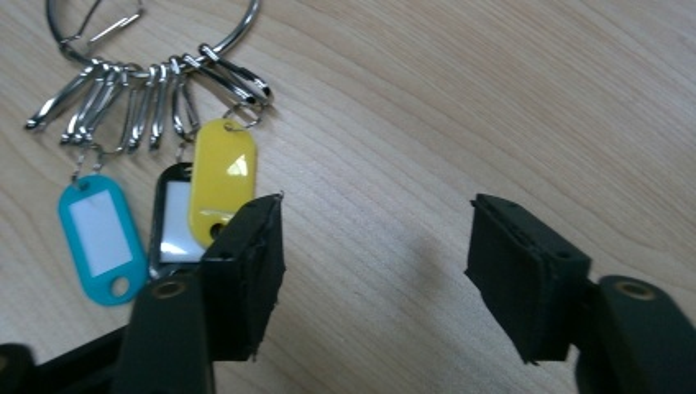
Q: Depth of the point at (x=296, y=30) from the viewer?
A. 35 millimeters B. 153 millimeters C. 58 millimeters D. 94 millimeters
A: B. 153 millimeters
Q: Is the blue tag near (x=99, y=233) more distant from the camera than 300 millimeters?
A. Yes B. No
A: B. No
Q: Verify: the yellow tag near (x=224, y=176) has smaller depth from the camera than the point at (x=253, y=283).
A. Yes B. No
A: B. No
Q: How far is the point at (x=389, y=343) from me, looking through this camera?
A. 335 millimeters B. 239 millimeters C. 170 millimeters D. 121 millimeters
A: D. 121 millimeters
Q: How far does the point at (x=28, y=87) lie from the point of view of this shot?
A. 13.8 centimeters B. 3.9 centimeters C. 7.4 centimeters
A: A. 13.8 centimeters
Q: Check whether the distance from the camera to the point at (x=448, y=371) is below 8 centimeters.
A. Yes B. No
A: B. No
